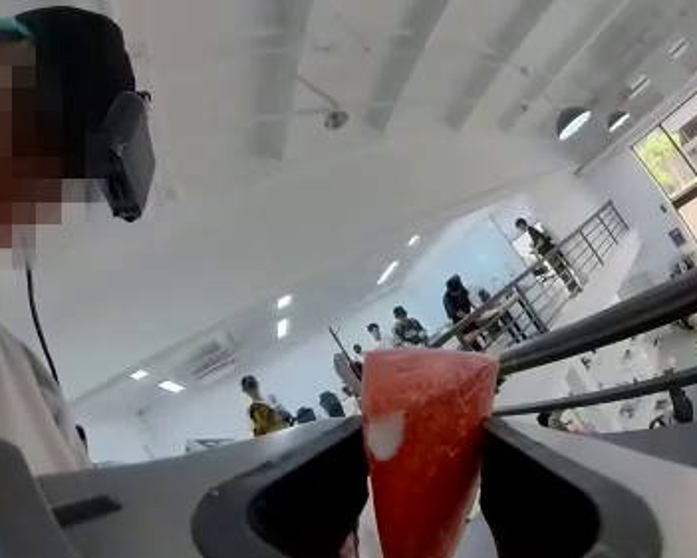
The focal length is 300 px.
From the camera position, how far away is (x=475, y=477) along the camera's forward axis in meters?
0.09

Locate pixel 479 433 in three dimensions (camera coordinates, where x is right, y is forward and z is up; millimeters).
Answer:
(41, 86, -52)

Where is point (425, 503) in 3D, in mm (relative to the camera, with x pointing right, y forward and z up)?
(21, 79, -71)

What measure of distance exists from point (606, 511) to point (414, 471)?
5.5 centimetres

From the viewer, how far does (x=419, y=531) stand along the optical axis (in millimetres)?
79

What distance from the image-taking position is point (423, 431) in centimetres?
8.2

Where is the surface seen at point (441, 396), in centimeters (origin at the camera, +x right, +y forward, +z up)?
(2.7, 8.4, -3.6)

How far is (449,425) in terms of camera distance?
8.3 cm

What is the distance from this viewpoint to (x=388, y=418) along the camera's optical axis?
0.276 ft

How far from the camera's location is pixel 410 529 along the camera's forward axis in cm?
8.0

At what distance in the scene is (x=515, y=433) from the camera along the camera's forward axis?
79mm

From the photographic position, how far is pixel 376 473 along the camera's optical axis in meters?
0.08

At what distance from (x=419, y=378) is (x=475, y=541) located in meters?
0.68

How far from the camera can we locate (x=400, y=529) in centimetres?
8.1
